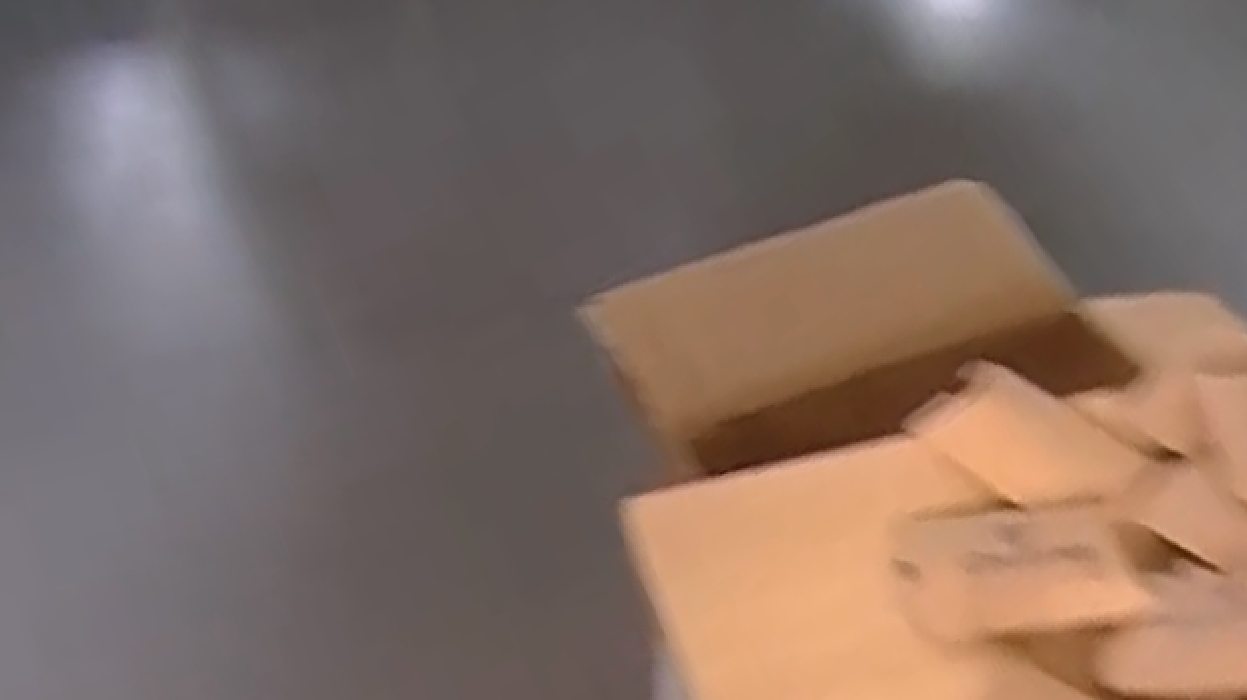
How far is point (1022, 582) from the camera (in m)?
0.486
